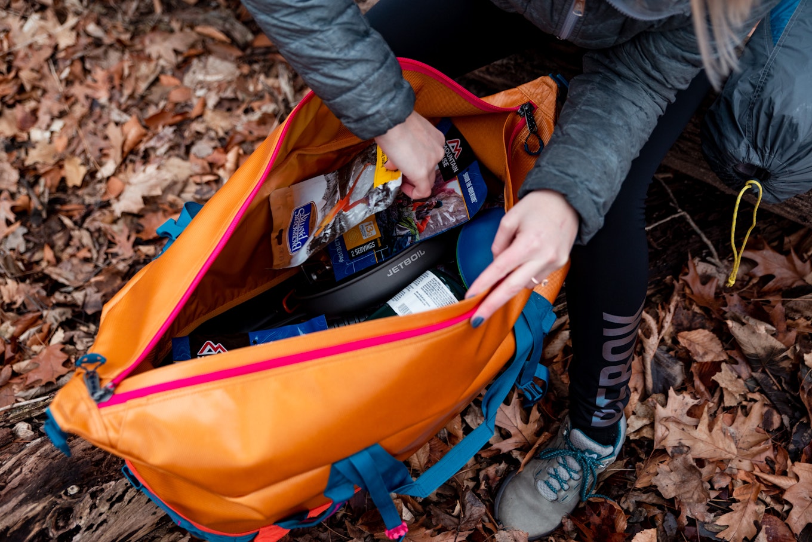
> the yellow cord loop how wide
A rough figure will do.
24 mm
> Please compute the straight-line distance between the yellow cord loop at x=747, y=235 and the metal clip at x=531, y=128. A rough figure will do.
307 mm
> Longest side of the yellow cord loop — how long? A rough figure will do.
127 mm
